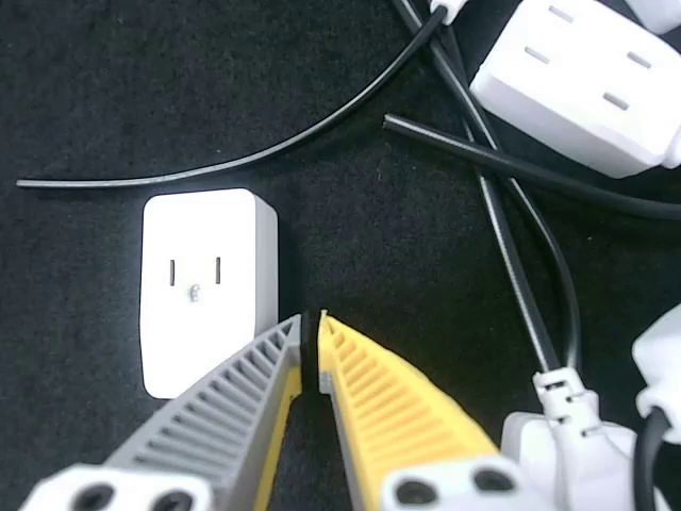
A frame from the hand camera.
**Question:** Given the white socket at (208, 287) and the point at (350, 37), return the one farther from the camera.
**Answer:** The point at (350, 37)

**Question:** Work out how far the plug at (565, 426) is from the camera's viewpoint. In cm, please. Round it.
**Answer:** ~11cm

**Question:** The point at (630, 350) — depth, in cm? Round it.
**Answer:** ~13cm

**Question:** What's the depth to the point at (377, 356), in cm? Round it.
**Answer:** ~11cm

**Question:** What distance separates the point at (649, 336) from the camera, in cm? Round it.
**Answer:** ~12cm

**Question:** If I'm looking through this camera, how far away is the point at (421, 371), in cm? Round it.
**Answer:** ~13cm

